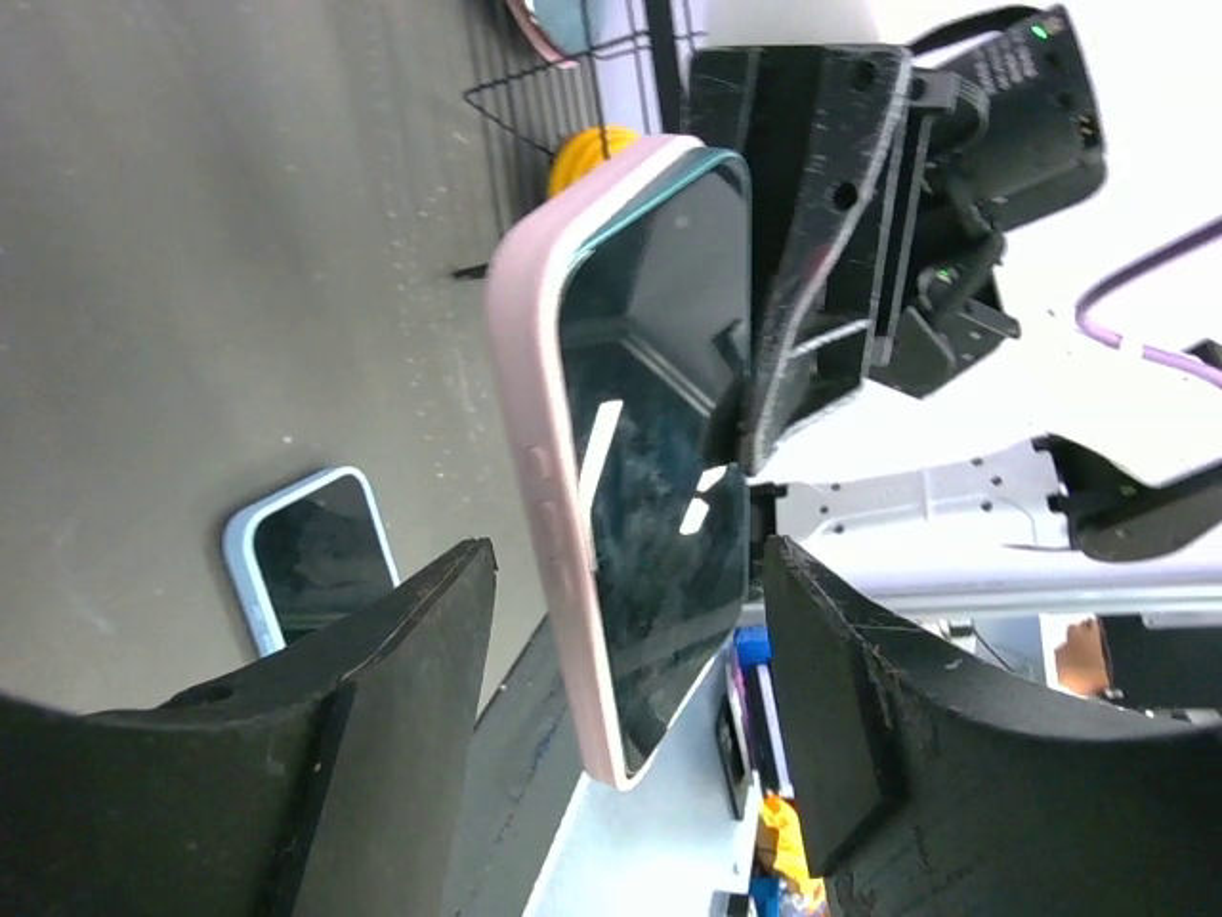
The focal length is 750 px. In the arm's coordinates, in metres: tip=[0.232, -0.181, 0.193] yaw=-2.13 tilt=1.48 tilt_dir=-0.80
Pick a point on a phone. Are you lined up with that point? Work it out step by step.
Phone: at (308, 553)
Going straight down, the gripper lands at: (42, 626)
Error right in the image ≈ 0.082 m
Error up in the image ≈ 0.046 m
Image right, in the arm's axes = (cos(yaw), sin(yaw)) = (cos(-2.13), sin(-2.13)) = (-0.531, -0.848)
Image up, in the arm's axes = (-sin(yaw), cos(yaw)) = (0.848, -0.531)
Move = error right × image right + error up × image up = 0.082 × (-0.531, -0.848) + 0.046 × (0.848, -0.531) = (-0.005, -0.094) m
Target = tip + move = (0.232, -0.181) + (-0.005, -0.094) = (0.227, -0.275) m
Length of the move = √((-0.005)² + (-0.094)²) = 0.094 m
Lined up (within 0.02 m)? 0.094 ≥ 0.02, so no
